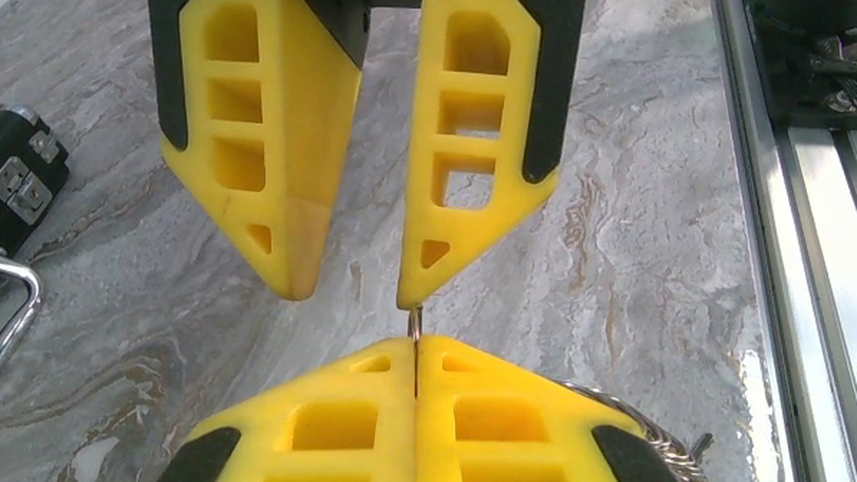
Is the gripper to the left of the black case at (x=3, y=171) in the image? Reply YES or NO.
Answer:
NO
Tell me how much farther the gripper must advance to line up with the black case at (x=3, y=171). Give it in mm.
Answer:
233
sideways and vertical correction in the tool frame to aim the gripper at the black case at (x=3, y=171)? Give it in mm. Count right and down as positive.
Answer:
[-249, 82]
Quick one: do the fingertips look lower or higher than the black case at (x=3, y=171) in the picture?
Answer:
lower
